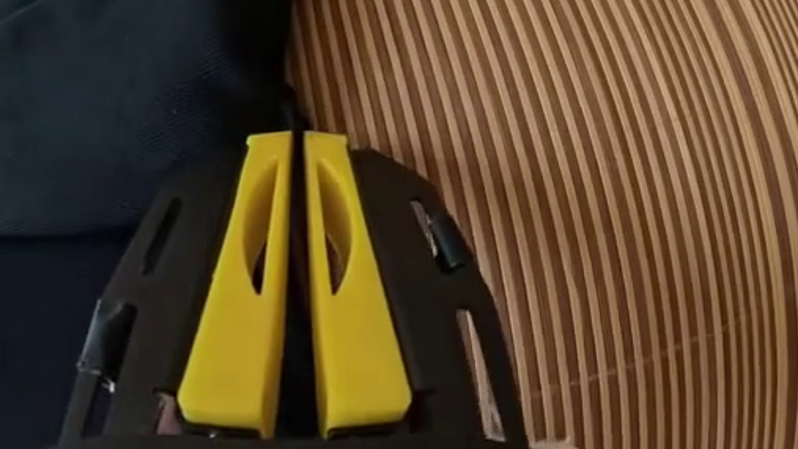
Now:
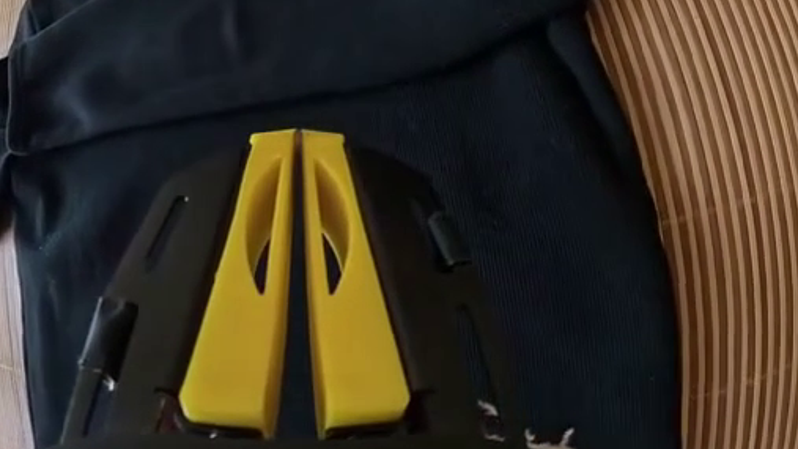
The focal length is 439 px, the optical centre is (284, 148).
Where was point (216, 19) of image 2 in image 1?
out of view
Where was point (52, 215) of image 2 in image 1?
out of view
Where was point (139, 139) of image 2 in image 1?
out of view
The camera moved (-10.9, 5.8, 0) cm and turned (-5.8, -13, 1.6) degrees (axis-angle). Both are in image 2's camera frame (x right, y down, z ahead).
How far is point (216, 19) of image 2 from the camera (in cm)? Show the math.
Same point in image 1: out of view, so can't triangulate
Depth by eye ≈ 28.8 cm
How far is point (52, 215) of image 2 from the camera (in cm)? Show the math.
Same point in image 1: out of view, so can't triangulate
Depth by eye ≈ 34.4 cm
